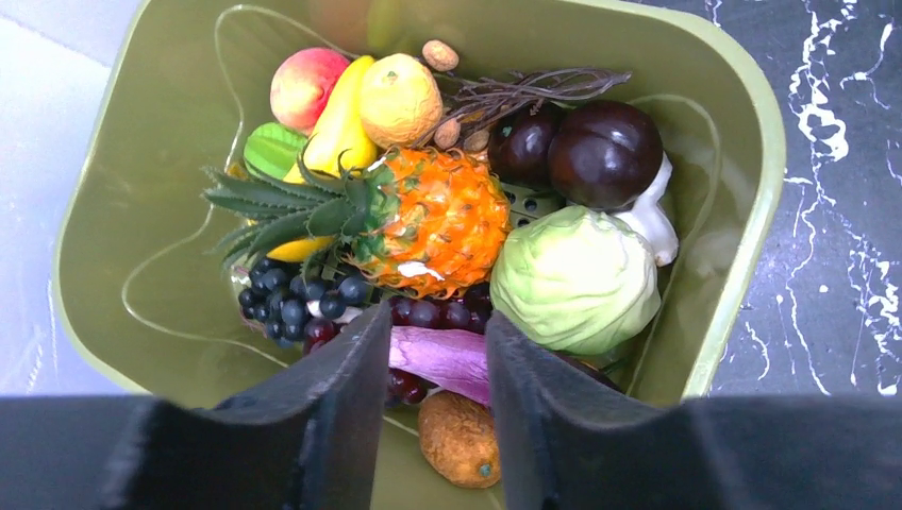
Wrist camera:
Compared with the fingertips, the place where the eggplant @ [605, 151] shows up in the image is higher.
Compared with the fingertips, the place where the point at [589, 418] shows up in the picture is lower.
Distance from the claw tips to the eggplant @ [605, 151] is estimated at 6.0in.
